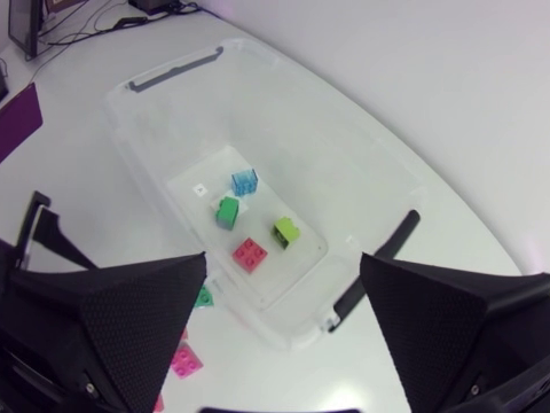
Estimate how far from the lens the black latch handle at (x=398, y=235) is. 17.2 centimeters
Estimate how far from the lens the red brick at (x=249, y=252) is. 31.4 centimeters
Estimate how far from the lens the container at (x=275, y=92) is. 27.7 centimeters
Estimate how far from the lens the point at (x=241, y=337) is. 28.8 centimeters
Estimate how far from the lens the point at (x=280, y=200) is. 38.0 centimeters
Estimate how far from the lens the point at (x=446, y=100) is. 36.9 centimeters
